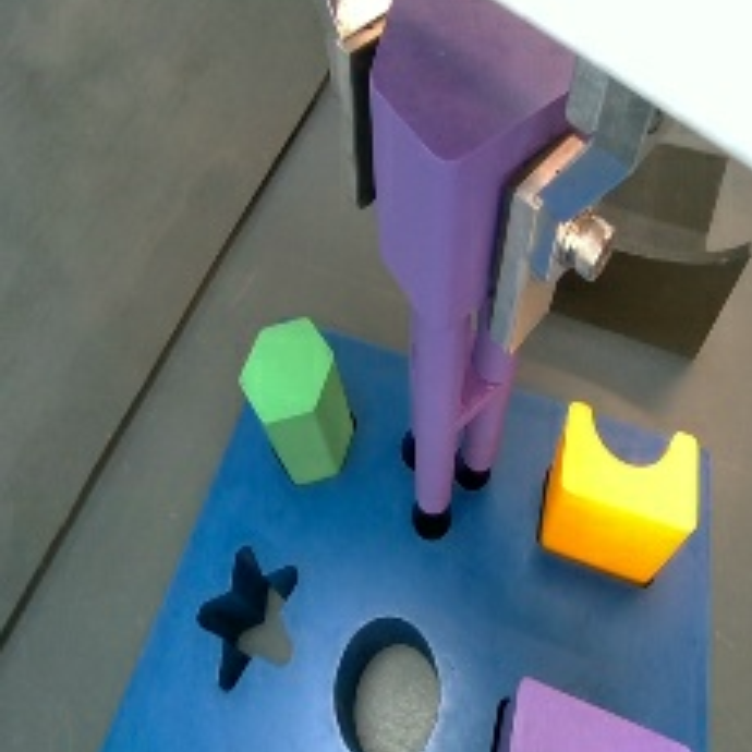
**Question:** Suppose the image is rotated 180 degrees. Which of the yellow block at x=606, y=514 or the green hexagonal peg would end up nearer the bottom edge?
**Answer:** the green hexagonal peg

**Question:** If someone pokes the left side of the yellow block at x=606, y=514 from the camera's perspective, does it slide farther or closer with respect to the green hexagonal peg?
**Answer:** farther

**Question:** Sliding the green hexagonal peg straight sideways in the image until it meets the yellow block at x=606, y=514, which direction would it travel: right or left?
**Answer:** right

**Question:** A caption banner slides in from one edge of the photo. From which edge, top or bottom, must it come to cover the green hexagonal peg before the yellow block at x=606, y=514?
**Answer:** top

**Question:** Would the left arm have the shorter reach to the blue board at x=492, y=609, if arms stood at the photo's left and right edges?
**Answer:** no

